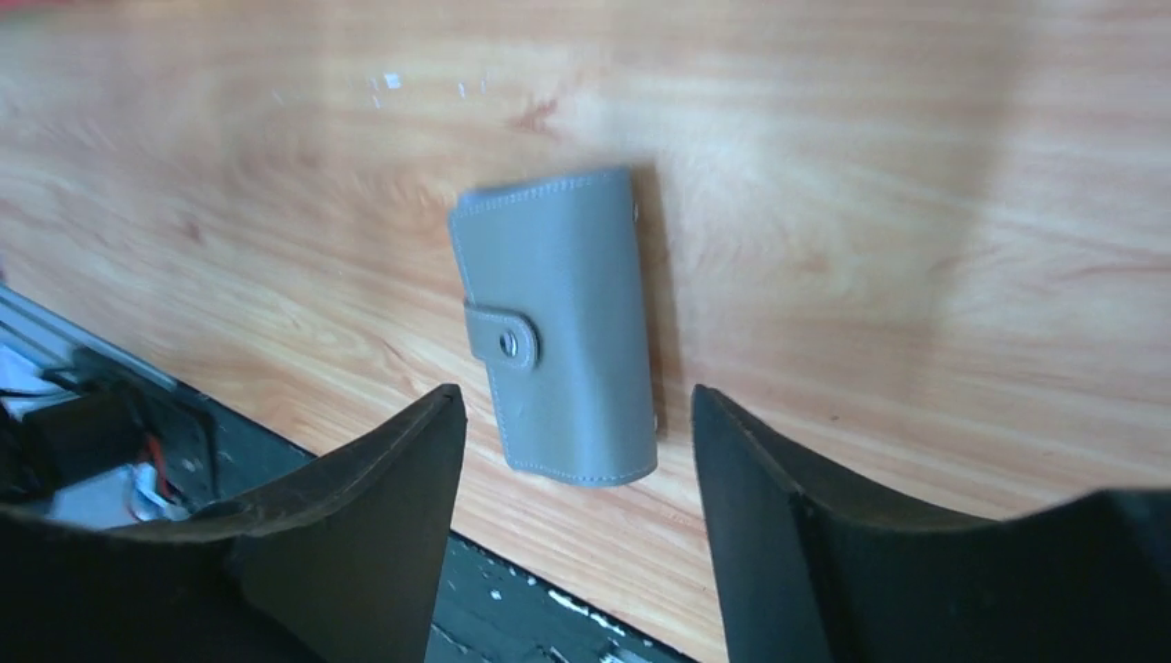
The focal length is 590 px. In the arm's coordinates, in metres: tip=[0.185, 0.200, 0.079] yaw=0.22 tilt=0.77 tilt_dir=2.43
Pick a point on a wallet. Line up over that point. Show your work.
Wallet: pixel (543, 234)
Going straight down, the gripper lands at: (669, 328)
Offset right in the image ~ -0.037 m
Offset up in the image ~ 0.034 m
Image right, in the arm's axes = (cos(yaw), sin(yaw)) = (cos(0.22), sin(0.22)) = (0.976, 0.218)
Image up, in the arm's axes = (-sin(yaw), cos(yaw)) = (-0.218, 0.976)
Move = offset right * image right + offset up * image up = -0.037 * (0.976, 0.218) + 0.034 * (-0.218, 0.976) = (-0.044, 0.025) m
Goal = tip + move = (0.185, 0.200) + (-0.044, 0.025) = (0.141, 0.225) m
Length of the move = sqrt((-0.044)**2 + 0.025**2) = 0.051 m
Lined up to begin with (within 0.02 m)? 0.051 >= 0.02, so no
